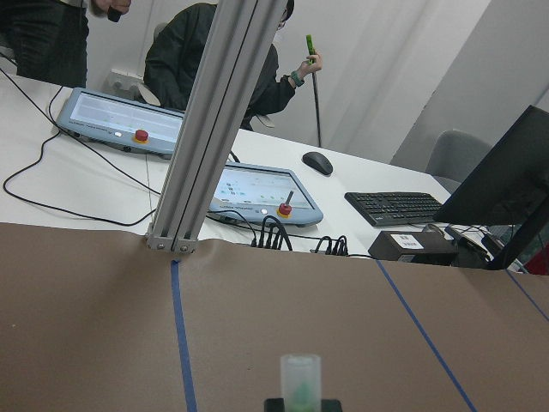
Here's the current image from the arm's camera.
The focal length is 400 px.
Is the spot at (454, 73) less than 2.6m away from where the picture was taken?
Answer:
Yes.
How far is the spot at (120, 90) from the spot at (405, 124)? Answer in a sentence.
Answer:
I'd say 1.666m.
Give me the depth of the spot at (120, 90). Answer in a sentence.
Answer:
The depth is 2.326m.
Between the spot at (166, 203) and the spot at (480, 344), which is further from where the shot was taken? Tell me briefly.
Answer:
Probably the spot at (480, 344).
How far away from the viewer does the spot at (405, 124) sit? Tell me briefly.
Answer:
Roughly 2.295m from the viewpoint.
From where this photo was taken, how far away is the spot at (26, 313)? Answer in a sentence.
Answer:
Its depth is about 0.412m.
